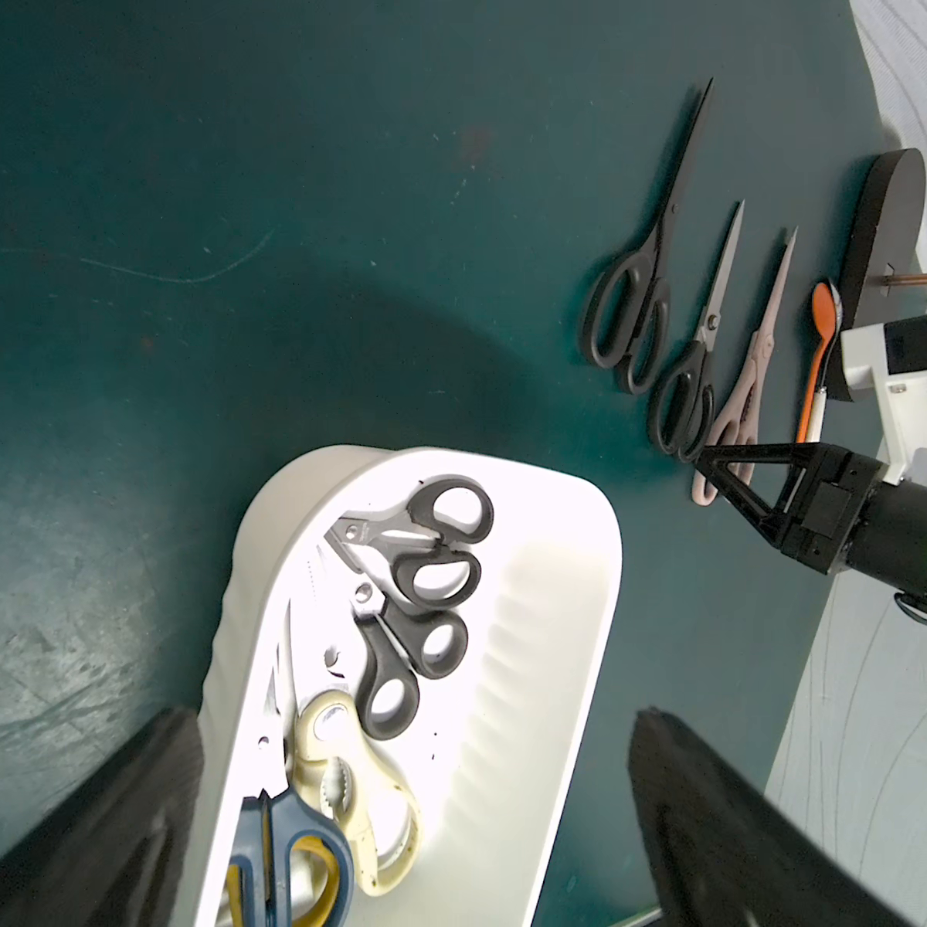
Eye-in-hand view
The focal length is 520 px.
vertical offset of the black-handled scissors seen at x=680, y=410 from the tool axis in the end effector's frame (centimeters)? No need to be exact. 4 centimeters down
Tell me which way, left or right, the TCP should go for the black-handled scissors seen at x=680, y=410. right
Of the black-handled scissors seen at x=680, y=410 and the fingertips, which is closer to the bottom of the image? the fingertips
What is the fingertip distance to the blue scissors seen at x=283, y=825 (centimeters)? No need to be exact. ~13 centimeters
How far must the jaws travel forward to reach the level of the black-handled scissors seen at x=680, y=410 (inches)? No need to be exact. ~10 inches
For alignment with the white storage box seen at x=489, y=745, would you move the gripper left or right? right
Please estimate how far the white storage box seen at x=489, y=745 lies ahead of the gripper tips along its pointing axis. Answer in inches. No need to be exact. ~4 inches
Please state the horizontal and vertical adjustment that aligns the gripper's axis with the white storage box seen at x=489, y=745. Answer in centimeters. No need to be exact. 4 centimeters right, then 15 centimeters down
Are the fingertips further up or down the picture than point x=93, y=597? down
